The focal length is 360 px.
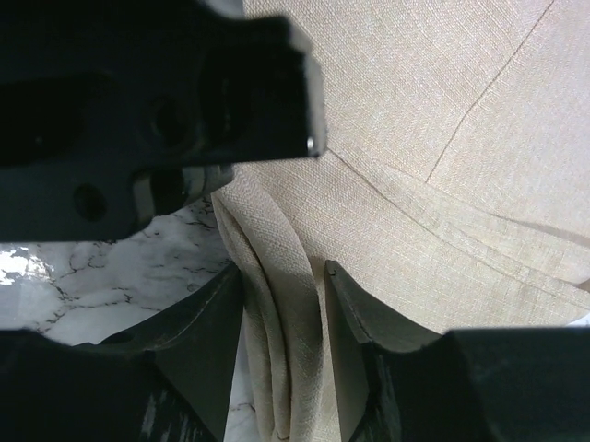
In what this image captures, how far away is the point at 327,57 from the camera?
0.490ft

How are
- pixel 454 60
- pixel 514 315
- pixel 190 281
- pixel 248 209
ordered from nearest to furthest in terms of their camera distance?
pixel 248 209
pixel 190 281
pixel 454 60
pixel 514 315

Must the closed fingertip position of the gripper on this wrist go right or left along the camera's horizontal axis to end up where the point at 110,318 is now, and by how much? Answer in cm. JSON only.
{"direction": "left", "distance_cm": 6.6}

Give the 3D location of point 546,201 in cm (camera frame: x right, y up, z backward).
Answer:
(15.2, 1.3, -21.9)

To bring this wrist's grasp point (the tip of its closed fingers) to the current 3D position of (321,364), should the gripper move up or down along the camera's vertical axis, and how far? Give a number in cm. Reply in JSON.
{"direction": "down", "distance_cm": 4.0}

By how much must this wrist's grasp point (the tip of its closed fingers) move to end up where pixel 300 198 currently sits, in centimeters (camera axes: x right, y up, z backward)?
(0.7, 3.0, -0.3)

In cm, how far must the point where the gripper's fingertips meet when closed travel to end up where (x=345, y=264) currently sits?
3.4

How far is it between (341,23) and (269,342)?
0.14 metres

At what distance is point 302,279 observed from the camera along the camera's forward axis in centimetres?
14.0

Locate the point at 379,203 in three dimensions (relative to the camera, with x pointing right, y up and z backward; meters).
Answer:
(0.038, 0.009, -0.168)

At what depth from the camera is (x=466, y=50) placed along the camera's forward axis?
0.17 meters

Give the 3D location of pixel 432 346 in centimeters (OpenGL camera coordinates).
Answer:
(1.4, -1.3, -3.8)

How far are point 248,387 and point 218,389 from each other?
74 mm

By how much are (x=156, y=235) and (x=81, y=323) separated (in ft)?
0.14

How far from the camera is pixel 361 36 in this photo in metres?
0.15

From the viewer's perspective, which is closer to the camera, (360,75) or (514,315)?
(360,75)

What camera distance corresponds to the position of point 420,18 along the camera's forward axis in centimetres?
16.0

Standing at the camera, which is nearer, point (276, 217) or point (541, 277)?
point (276, 217)

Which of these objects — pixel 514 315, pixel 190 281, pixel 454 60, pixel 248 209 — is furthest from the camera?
pixel 514 315

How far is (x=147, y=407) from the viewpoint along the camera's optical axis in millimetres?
58

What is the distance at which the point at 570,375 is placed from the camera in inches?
1.23

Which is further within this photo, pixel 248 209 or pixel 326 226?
pixel 326 226

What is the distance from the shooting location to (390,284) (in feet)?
0.60

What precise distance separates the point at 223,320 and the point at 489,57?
0.18 metres

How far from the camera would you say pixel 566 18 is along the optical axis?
19.1 cm

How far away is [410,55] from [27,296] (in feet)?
0.59

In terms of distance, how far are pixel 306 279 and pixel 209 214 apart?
0.05 m
